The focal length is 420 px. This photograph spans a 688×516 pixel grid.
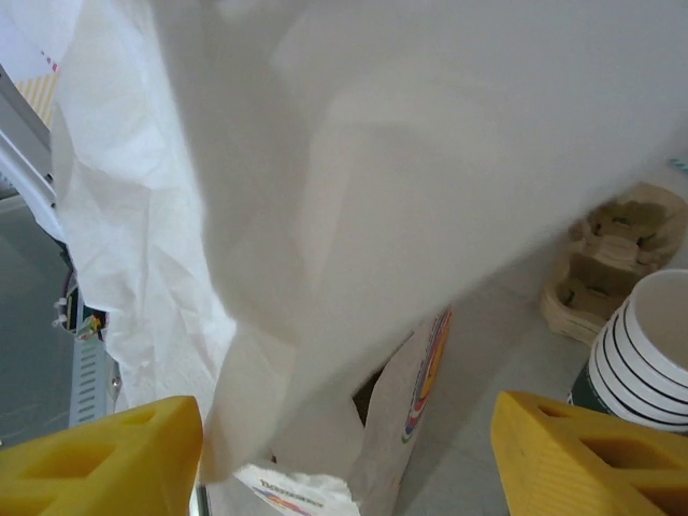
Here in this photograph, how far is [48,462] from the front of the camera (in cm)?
6.8

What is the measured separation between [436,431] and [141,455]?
1.296 ft

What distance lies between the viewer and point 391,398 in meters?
0.211

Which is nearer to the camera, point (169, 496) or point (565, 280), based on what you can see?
point (169, 496)

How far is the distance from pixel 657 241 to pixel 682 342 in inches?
9.42

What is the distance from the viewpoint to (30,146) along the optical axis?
35.9 cm

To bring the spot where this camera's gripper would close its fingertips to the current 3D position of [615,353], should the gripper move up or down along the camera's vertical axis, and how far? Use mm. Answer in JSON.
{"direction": "down", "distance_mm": 32}

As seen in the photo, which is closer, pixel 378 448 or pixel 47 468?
pixel 47 468

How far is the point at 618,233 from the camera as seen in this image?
1.629 ft

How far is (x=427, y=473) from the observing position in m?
0.393

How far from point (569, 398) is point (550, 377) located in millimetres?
35

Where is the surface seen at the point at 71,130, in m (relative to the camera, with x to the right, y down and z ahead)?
(-0.091, -0.044, 0.143)

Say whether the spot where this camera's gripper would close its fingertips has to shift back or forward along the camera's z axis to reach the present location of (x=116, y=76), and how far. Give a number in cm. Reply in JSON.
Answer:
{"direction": "forward", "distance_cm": 3.8}

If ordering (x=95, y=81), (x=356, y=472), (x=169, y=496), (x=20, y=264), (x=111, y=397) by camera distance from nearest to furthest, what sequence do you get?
(x=169, y=496)
(x=95, y=81)
(x=356, y=472)
(x=111, y=397)
(x=20, y=264)

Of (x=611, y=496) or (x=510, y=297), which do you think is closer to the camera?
(x=611, y=496)

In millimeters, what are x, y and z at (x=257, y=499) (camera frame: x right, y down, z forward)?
(-77, 225, 394)

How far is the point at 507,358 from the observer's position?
0.452m

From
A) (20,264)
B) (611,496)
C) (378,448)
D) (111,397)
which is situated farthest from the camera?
(20,264)

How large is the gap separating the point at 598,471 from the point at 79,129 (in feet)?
0.544

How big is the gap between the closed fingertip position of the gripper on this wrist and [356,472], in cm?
10.1

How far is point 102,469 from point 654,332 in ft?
1.047

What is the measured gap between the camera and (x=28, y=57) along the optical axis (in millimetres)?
592

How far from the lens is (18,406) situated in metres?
0.479

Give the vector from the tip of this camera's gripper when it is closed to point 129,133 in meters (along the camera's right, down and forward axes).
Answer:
(-0.066, -0.074, 0.036)

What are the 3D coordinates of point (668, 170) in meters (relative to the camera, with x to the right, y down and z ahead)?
(0.472, -0.128, 0.599)

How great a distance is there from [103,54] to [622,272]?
1.588 ft

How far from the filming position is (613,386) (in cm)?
30.9
